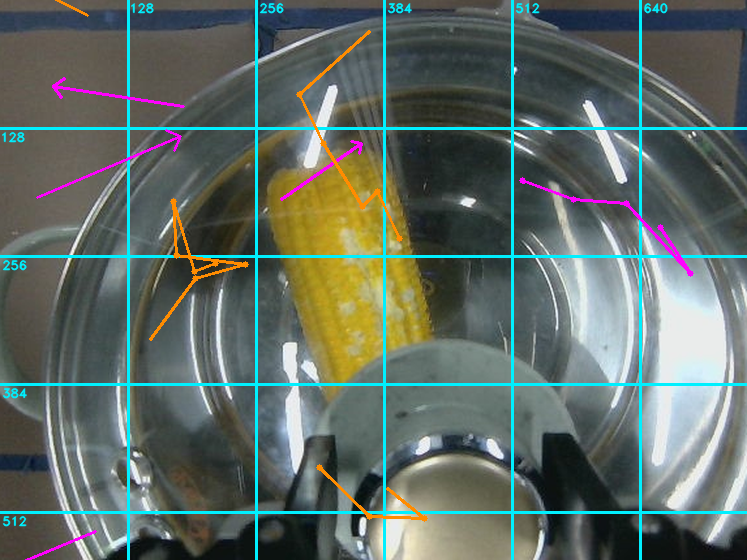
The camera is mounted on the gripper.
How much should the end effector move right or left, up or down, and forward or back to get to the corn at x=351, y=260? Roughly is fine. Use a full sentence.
The TCP reaches the corn at x=351, y=260 after a tool-frame translation of 0.03 meters left, 0.05 meters up and 0.07 meters forward.
